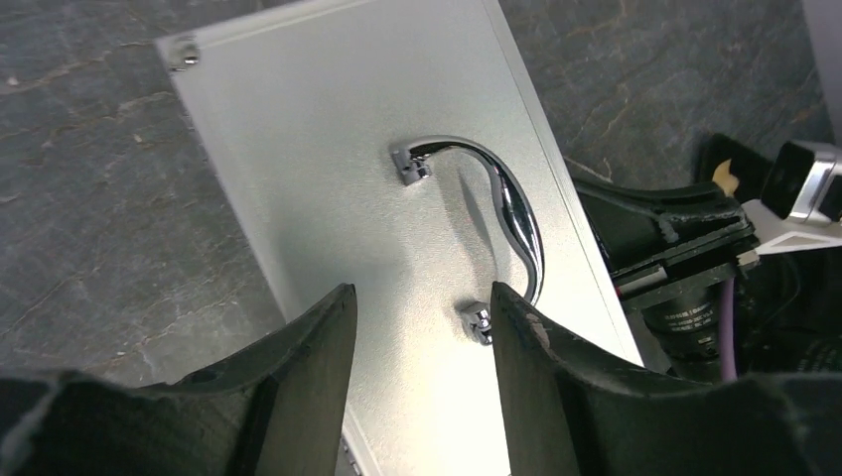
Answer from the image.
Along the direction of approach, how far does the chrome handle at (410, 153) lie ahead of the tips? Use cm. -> approximately 7.0 cm
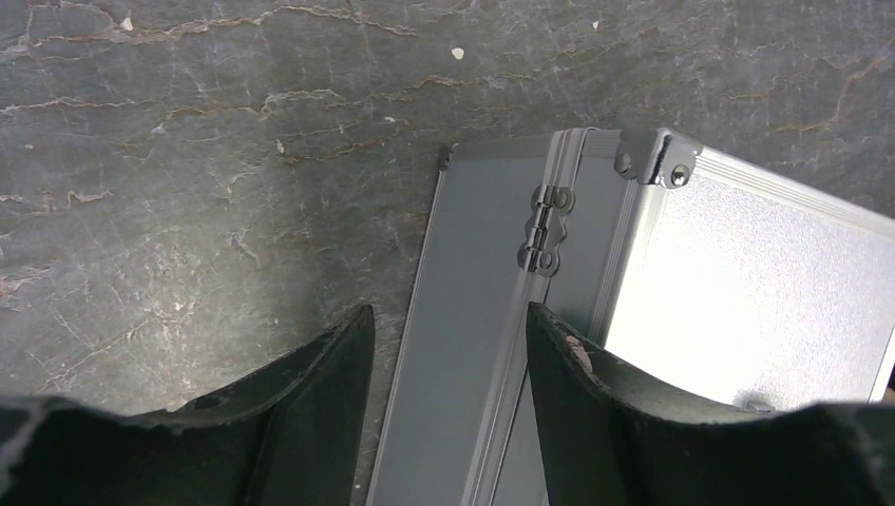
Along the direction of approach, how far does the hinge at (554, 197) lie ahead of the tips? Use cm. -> approximately 3.0 cm
